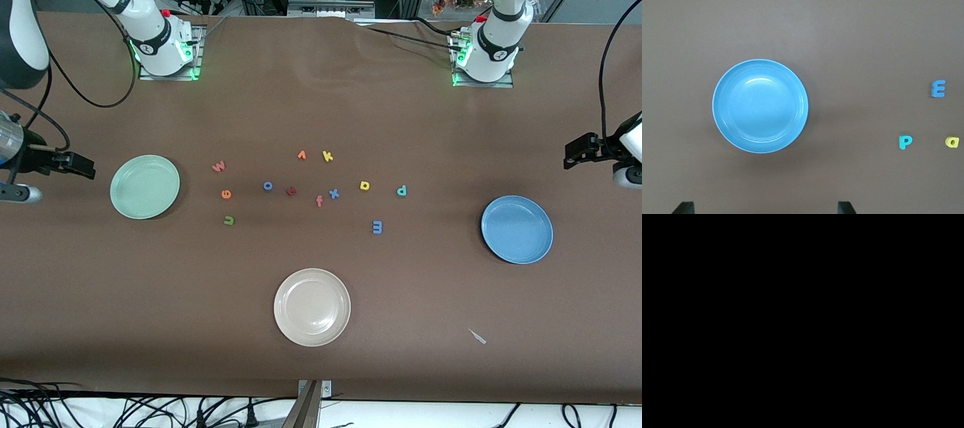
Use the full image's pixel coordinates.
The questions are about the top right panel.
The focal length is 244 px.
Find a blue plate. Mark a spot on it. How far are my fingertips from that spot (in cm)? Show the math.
Where the fingertips would meet: pixel (766, 207), depth ≈ 16.4 cm
Blue plate: pixel (760, 106), depth ≈ 51.8 cm
Ahead = object depth - fingertip depth = 51.8 - 16.4 = 35.4 cm
Right of the fingertips ≈ -3.6 cm
Down from the fingertips ≈ -8.2 cm
Distance = √(ahead² + right² + down²) = √(35.4² + (-3.6)² + (-8.2)²) = 36.5 cm
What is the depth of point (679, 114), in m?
0.523
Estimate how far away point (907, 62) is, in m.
0.511
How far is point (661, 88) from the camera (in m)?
0.512
